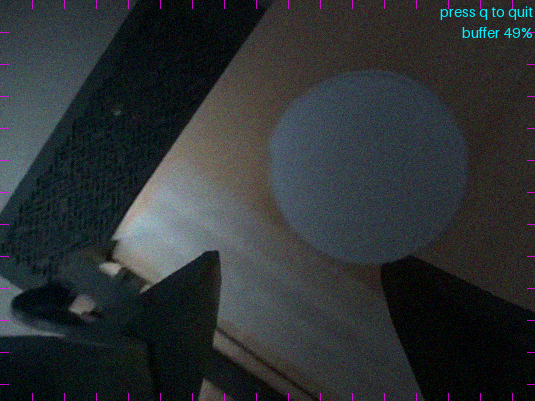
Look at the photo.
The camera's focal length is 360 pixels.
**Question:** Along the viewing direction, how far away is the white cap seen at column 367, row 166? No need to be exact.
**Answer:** ~79 mm.

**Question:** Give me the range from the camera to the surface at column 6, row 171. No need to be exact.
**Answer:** ~1085 mm.

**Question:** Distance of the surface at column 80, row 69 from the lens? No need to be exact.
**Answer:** ~1092 mm.

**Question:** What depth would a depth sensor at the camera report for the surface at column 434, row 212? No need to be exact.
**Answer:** ~79 mm.

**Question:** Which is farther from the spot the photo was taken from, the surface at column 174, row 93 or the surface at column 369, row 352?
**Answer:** The surface at column 174, row 93.

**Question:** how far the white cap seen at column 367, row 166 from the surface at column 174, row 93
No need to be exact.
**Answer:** ~550 mm.

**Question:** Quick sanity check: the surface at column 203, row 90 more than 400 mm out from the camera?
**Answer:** Yes.

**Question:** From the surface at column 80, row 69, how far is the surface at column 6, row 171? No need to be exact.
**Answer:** ~380 mm.

